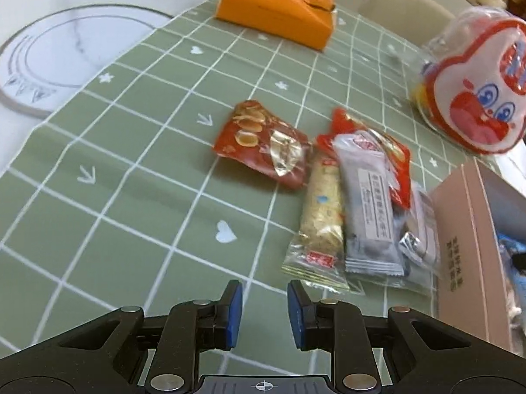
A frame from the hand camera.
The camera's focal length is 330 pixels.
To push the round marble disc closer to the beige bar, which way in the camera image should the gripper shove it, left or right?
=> Right.
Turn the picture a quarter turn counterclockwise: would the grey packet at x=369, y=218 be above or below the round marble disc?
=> Above.
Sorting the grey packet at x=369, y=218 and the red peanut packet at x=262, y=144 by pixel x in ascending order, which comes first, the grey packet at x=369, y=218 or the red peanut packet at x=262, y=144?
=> The red peanut packet.
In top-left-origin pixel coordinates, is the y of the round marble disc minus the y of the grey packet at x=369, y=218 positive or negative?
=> Negative.
